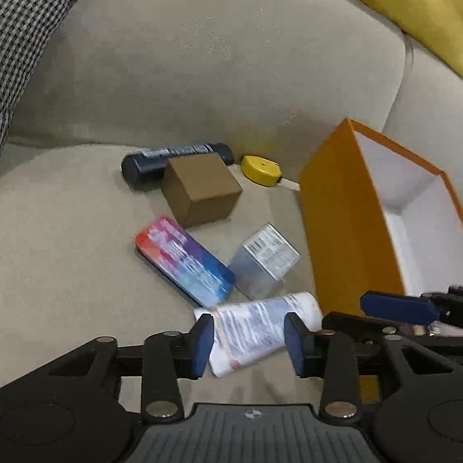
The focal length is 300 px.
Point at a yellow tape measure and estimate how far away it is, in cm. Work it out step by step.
Pixel: (261, 169)
Endpoints: (240, 163), (281, 179)
Size in the image = √((281 - 240)² + (179 - 163)²) = 44 px
Real size ≈ 5.6 cm
Depth = focal length · real size / size in the image = 300 · 5.6 / 44 = 38.2 cm
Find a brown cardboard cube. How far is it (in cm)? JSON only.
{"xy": [200, 190], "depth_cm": 27.0}
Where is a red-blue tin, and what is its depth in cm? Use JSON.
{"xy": [183, 261], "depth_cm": 25.5}
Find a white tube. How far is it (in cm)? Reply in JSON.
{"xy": [263, 328], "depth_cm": 25.4}
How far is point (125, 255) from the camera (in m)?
0.255
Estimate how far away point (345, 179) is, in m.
0.304
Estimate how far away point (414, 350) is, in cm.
8.2
